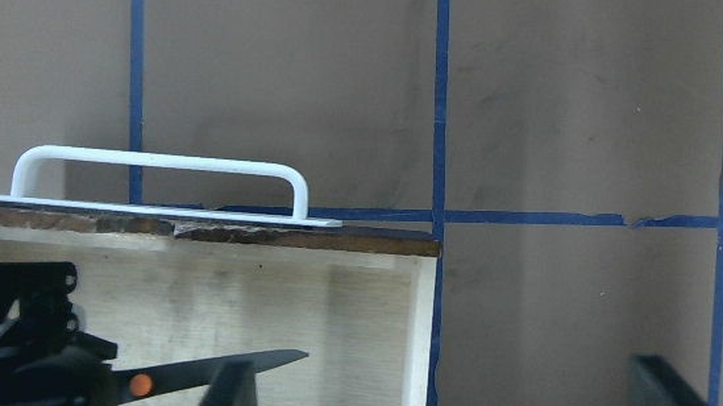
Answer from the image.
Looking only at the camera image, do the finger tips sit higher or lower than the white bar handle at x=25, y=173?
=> In the camera image, the finger tips appear lower than the white bar handle at x=25, y=173.
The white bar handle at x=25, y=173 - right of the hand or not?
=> Nope
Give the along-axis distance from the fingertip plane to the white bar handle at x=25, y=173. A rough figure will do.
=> Roughly 19 centimetres ahead of the tips.
